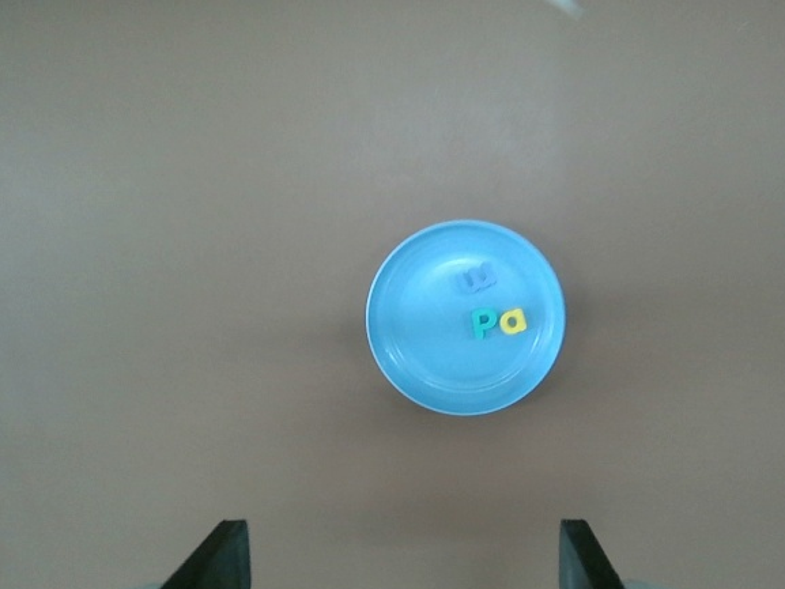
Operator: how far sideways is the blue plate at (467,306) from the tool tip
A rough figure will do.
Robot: Just about 4 centimeters to the right.
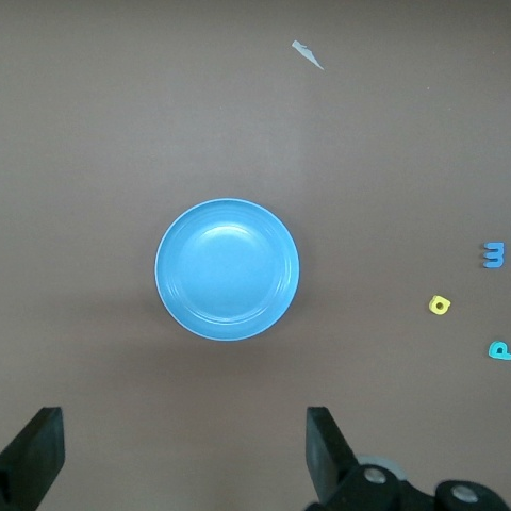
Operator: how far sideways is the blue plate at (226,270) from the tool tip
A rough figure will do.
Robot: Just about 3 centimeters to the right.
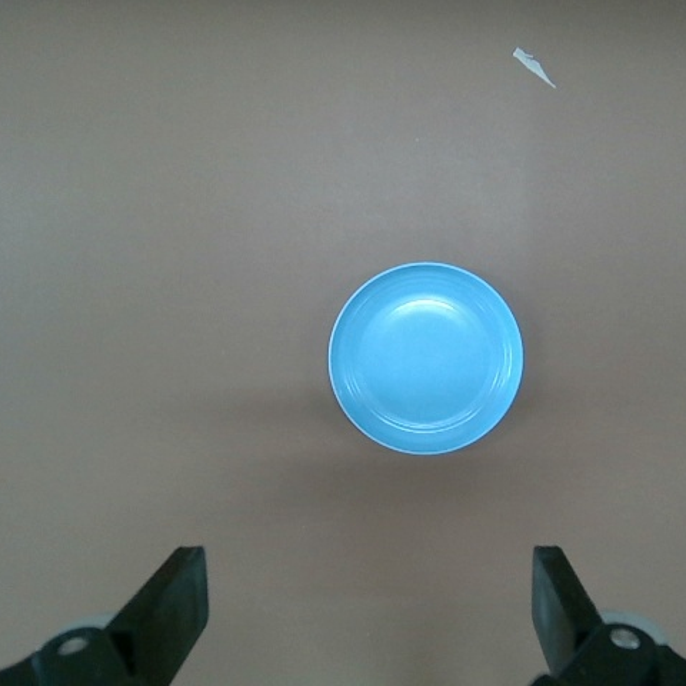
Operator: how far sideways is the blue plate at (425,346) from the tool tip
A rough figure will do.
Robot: Just about 3 centimeters to the right.
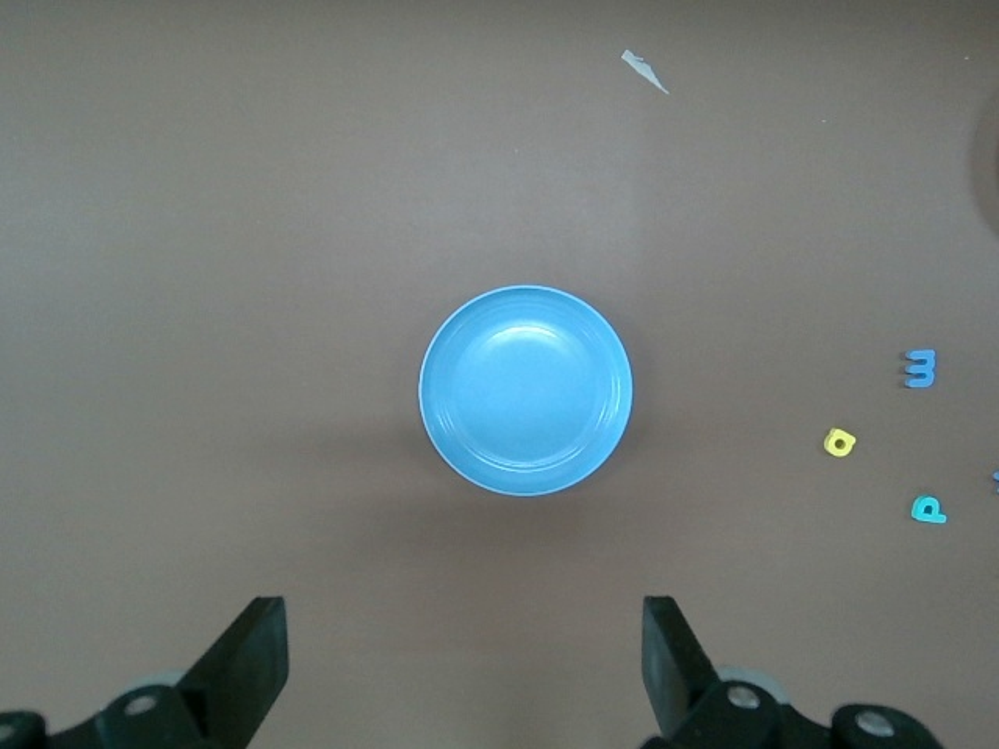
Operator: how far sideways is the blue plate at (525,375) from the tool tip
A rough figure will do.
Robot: Just about 3 centimeters to the right.
